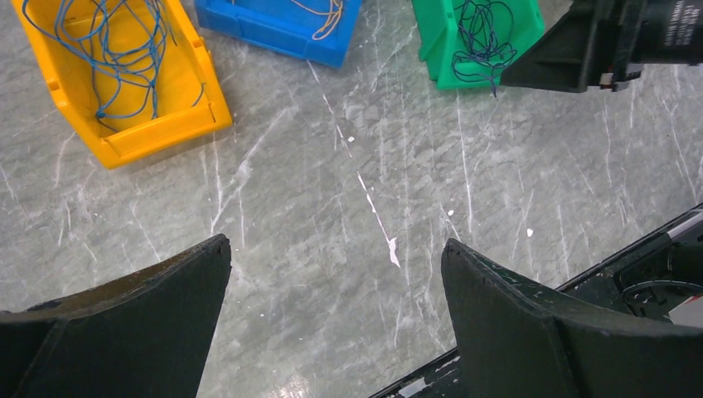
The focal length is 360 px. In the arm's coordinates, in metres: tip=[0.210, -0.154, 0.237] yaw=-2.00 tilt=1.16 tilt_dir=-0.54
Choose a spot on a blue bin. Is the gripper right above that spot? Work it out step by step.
Blue bin: at (272, 24)
Going straight down, the gripper lands at: (290, 273)
Offset right in the picture ≈ -0.036 m
Offset up in the picture ≈ 0.238 m
Picture right, in the arm's axes = (cos(yaw), sin(yaw)) = (cos(-2.00), sin(-2.00)) = (-0.416, -0.909)
Picture up, in the arm's axes = (-sin(yaw), cos(yaw)) = (0.909, -0.416)
Move = offset right × picture right + offset up × picture up = -0.036 × (-0.416, -0.909) + 0.238 × (0.909, -0.416) = (0.231, -0.066) m
Target = tip + move = (0.210, -0.154) + (0.231, -0.066) = (0.441, -0.220) m
Length of the move = √(0.231² + (-0.066)²) = 0.240 m
Lined up (within 0.02 m)? 0.240 ≥ 0.02, so no
